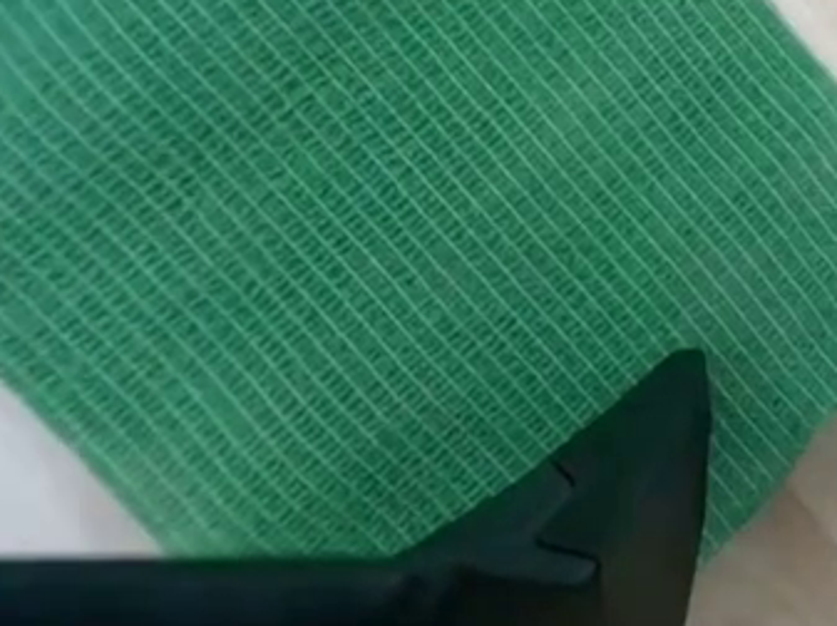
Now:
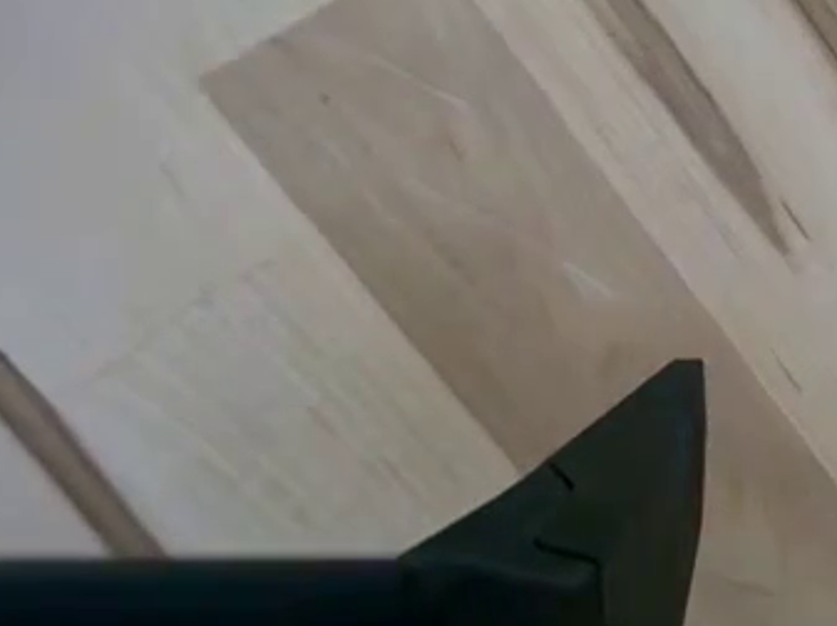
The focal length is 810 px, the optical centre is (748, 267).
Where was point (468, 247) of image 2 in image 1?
hidden
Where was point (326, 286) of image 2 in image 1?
hidden
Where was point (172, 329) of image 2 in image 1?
out of view
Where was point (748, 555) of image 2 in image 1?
out of view
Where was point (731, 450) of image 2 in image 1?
out of view
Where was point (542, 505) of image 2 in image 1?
on the gripper
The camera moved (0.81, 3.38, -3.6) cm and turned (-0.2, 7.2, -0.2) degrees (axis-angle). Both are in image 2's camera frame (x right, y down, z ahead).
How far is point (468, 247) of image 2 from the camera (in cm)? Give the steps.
Same point in image 1: hidden, so can't triangulate
Estimated depth ≈ 13.9 cm
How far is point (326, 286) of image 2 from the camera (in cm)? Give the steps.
Same point in image 1: hidden, so can't triangulate
Estimated depth ≈ 13.1 cm
